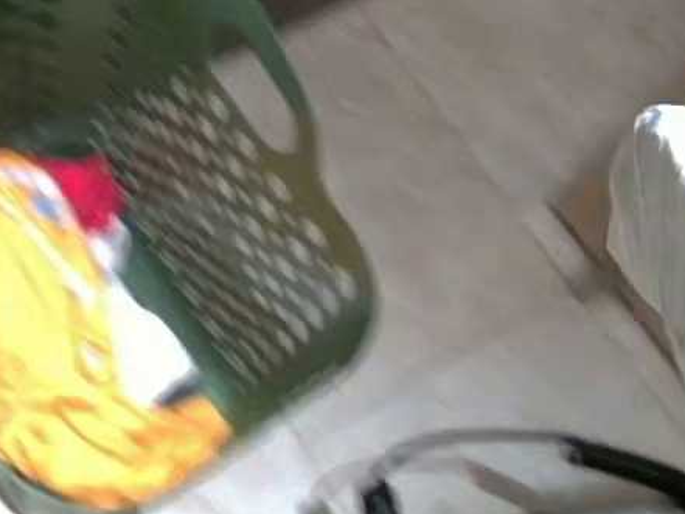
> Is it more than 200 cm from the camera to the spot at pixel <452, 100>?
no
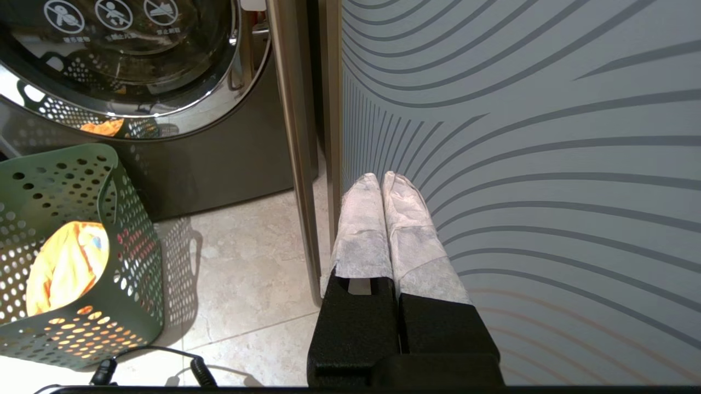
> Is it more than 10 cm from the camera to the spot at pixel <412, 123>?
yes
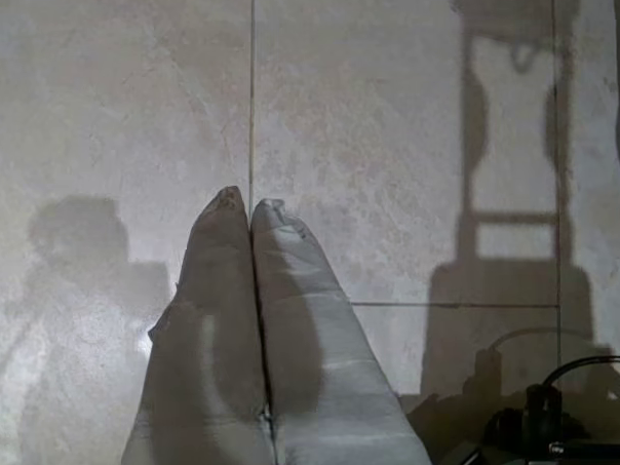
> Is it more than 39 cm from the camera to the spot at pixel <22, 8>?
yes
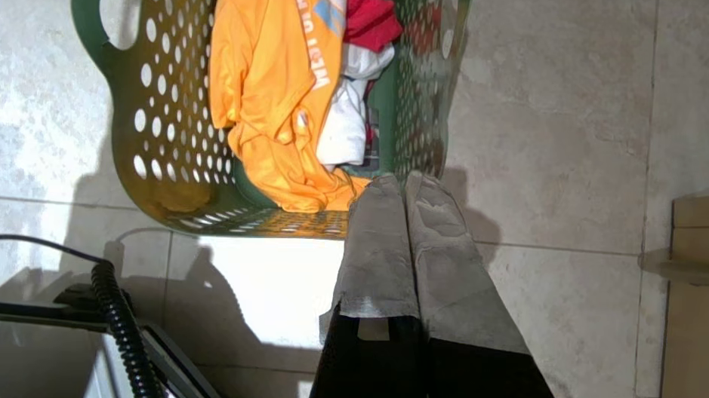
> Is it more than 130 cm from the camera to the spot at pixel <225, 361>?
no
